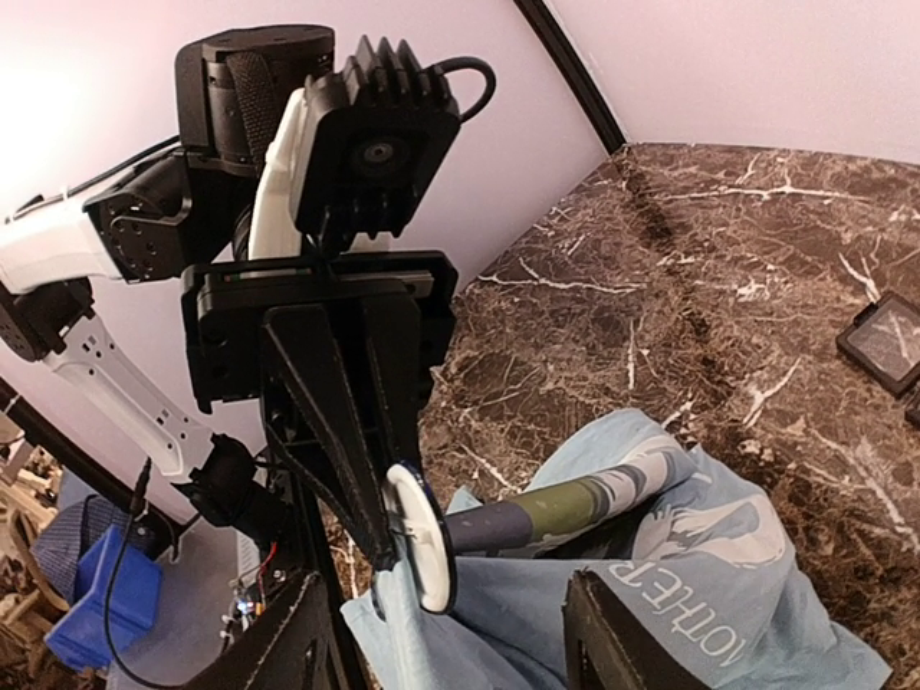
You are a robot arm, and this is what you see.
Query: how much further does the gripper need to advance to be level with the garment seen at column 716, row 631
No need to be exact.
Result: 0.03 metres more.
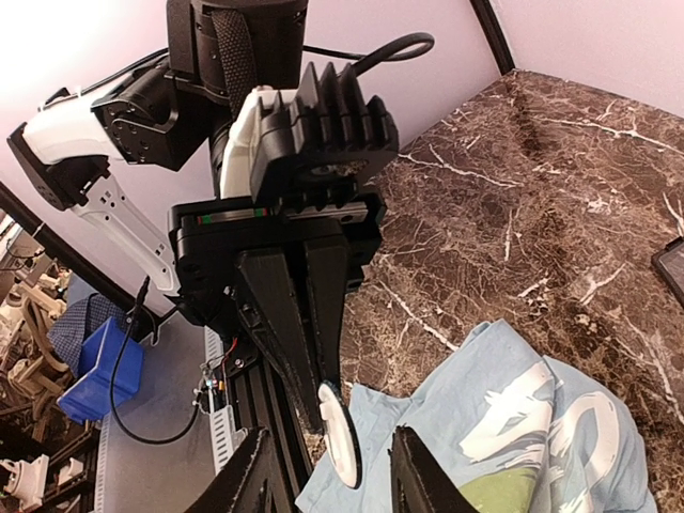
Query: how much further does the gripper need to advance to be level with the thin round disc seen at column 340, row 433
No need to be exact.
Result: 0.02 metres more.
